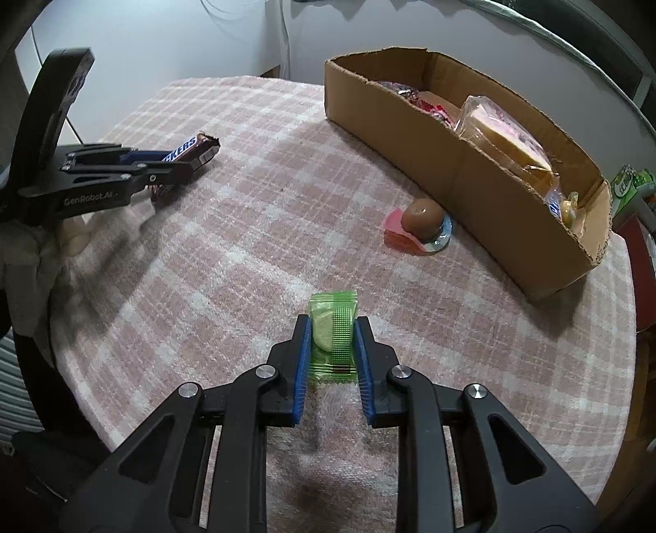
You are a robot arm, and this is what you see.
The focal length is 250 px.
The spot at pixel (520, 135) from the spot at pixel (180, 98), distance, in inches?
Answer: 17.2 inches
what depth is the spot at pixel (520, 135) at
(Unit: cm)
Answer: 14.9 centimeters
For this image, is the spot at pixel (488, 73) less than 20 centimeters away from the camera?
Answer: no
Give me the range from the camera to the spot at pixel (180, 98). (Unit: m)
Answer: 0.281 meters
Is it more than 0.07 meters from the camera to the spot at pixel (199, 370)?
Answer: yes
